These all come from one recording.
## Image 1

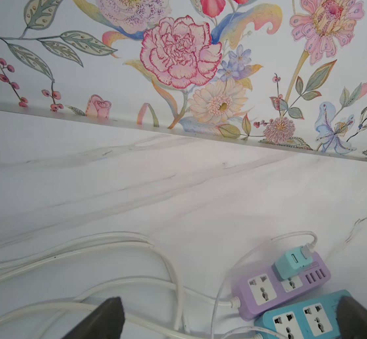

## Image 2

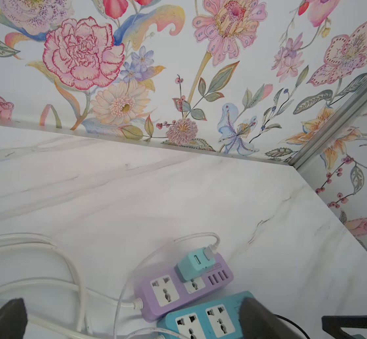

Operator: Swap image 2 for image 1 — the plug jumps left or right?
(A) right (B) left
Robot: (A) right
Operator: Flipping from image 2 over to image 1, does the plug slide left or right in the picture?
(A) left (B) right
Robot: (B) right
